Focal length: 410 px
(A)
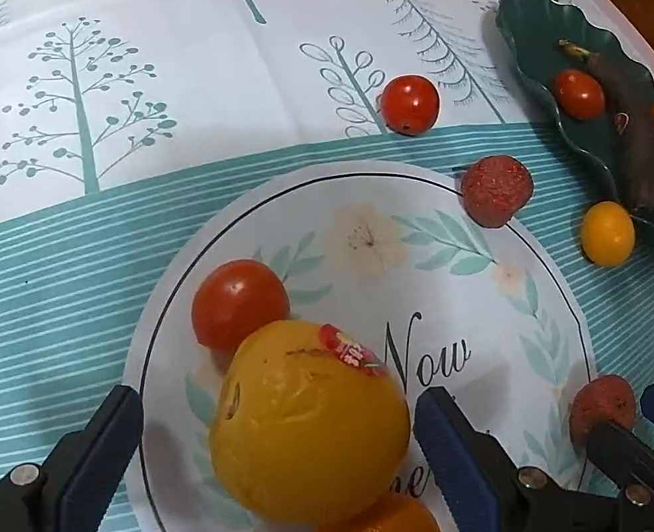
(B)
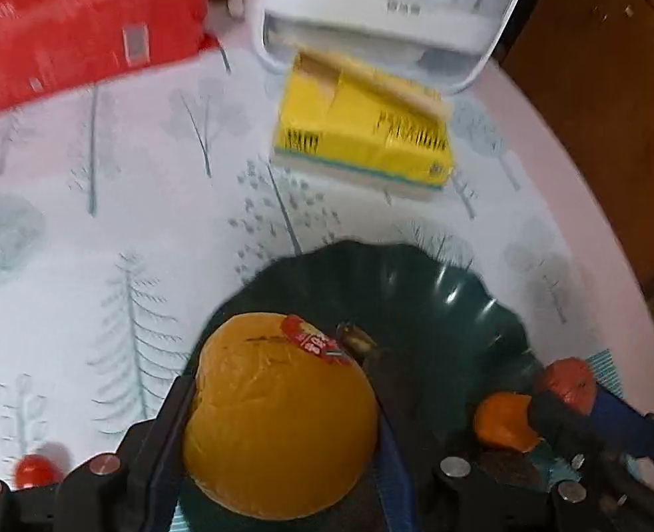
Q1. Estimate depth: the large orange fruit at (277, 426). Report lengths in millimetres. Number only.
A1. 84

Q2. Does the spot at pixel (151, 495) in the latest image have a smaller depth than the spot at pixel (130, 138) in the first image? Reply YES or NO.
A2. YES

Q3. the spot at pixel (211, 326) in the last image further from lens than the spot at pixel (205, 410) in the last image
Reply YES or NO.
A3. YES

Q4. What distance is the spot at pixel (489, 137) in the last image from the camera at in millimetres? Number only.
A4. 401

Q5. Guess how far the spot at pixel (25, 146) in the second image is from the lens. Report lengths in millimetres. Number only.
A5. 263

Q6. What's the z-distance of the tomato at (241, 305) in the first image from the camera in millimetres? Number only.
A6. 112

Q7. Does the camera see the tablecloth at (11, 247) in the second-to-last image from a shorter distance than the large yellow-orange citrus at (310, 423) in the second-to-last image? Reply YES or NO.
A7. NO

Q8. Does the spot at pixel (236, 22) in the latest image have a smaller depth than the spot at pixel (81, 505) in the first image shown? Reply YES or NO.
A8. NO

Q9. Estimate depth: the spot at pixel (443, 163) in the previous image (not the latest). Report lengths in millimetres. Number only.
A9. 179

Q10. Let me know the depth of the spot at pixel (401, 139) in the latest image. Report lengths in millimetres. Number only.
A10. 280

